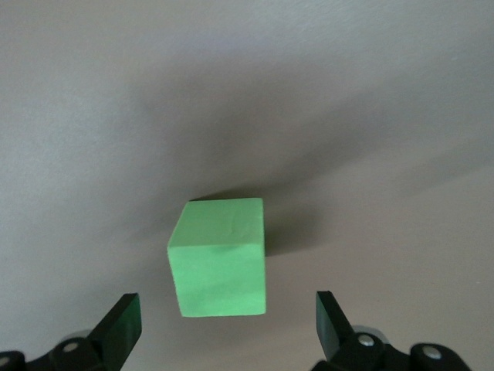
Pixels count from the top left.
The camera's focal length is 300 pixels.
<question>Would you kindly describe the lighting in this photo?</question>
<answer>The lighting is soft and fairly dim, with blurry shadows on the pale surface.</answer>
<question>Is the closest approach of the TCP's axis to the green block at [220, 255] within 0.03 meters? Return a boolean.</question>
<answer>True</answer>
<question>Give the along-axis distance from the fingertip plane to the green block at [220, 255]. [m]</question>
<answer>0.019</answer>
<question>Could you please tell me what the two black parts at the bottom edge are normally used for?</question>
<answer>Gripping and holding objects</answer>
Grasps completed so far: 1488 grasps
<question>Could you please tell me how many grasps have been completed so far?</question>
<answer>1488 grasps</answer>
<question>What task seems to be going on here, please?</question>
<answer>A robot or hand-held gripper seems to be approaching or releasing a green block.</answer>
